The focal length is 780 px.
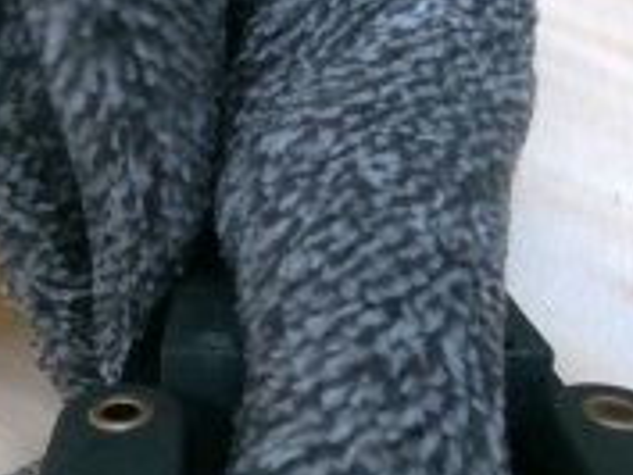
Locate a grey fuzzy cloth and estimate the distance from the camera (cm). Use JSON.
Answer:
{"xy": [337, 169], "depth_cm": 7.5}

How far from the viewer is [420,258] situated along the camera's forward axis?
0.07 m

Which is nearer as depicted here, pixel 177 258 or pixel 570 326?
pixel 177 258

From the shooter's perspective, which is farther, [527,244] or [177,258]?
[527,244]

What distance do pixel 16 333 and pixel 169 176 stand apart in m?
0.07

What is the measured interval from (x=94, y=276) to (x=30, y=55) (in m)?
0.03

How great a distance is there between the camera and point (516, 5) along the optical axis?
0.281 ft

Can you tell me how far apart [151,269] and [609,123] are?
0.375ft

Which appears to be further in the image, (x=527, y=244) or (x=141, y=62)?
(x=527, y=244)

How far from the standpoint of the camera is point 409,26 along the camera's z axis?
0.08m

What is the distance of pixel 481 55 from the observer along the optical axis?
0.08 meters

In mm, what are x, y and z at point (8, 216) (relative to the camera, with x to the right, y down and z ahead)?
(-35, -2, 86)

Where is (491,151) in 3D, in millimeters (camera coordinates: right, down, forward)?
(17, -9, 80)

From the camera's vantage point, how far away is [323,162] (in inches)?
2.99

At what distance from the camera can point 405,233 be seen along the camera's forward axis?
7.2 centimetres

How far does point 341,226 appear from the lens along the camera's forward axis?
0.07 meters

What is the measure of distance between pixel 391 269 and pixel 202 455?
0.03 meters

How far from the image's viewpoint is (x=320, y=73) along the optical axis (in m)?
0.08
